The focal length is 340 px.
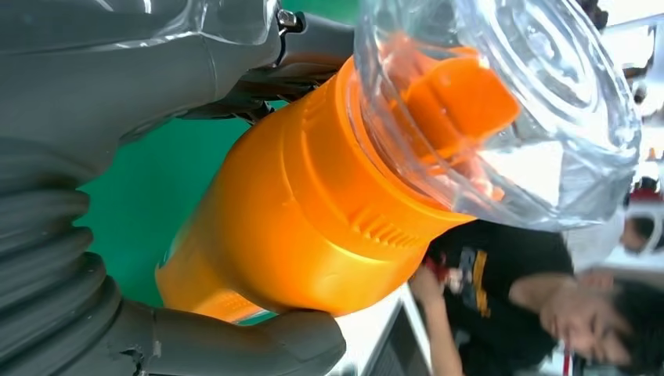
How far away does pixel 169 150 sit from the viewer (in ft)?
1.312

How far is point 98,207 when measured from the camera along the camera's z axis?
328 mm

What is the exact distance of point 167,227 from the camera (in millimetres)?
389

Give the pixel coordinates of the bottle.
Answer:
[313, 204]
